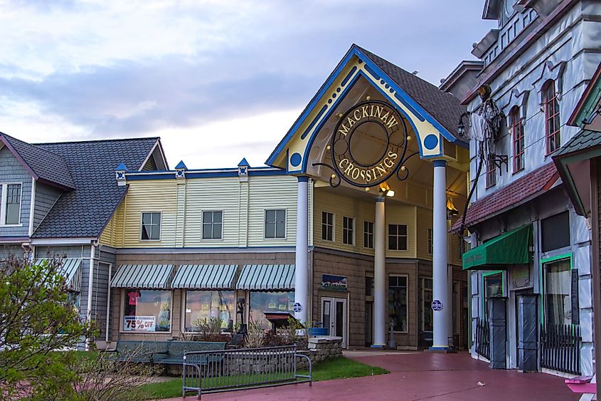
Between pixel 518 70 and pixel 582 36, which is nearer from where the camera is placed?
pixel 582 36

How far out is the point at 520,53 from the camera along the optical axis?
2003cm

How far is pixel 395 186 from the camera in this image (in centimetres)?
3484

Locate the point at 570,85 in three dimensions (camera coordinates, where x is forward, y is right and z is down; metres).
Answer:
(17.05, 5.55, -2.37)

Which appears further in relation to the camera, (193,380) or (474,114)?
(474,114)

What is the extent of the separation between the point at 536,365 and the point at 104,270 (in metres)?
21.2

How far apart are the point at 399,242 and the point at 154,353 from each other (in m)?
14.8

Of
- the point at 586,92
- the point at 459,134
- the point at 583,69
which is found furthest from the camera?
the point at 459,134

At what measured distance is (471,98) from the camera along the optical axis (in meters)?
24.4

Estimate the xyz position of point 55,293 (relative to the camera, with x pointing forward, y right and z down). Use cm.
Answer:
(970, -286, 108)

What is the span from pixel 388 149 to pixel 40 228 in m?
15.8

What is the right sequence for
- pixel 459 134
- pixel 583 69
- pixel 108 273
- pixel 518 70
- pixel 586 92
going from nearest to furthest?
pixel 586 92 < pixel 583 69 < pixel 518 70 < pixel 459 134 < pixel 108 273

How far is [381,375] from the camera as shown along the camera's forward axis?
20.2m

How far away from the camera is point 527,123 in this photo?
20000mm

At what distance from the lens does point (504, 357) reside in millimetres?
20734

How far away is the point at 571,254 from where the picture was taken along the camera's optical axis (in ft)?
55.5

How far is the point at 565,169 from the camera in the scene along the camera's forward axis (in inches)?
472

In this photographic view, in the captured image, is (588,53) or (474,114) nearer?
(588,53)

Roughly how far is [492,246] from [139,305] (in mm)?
20090

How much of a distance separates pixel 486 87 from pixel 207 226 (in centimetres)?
1647

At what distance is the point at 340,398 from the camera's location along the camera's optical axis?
52.0 ft

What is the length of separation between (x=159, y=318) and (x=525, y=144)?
2017 cm

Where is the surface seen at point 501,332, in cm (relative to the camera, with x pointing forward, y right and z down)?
(2088, 505, 333)
